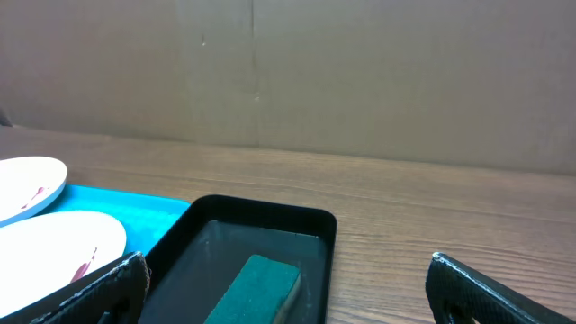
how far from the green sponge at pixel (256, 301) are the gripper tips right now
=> 0.190 metres
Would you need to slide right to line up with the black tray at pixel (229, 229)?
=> No
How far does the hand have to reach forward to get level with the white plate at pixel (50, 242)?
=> 0.212 metres
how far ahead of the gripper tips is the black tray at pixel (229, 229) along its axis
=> 0.248 metres
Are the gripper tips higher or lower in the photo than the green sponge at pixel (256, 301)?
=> Higher
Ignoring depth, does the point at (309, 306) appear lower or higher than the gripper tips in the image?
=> Lower
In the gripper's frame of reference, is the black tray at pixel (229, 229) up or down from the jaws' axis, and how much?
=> Down by 0.176 metres
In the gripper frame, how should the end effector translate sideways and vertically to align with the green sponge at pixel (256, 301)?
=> Left by 0.026 metres, down by 0.151 metres
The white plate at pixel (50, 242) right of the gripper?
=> No
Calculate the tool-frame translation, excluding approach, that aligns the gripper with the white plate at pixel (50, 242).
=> Left by 0.295 metres, down by 0.172 metres
